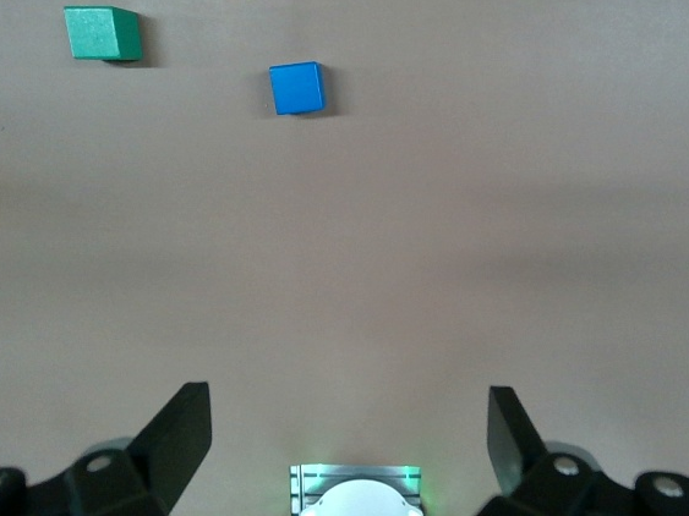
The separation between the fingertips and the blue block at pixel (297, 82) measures 15.1 in.
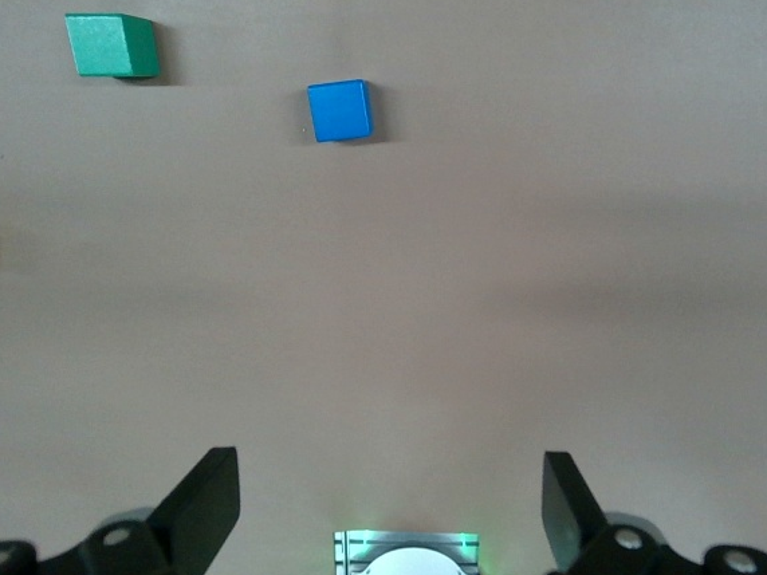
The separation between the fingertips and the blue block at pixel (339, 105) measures 14.0 in.
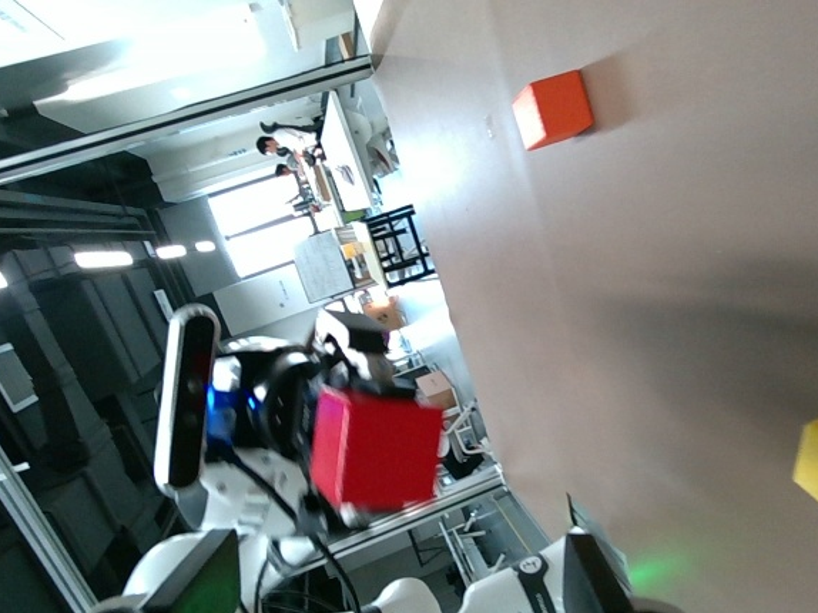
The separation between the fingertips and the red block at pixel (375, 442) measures 3.8 in.
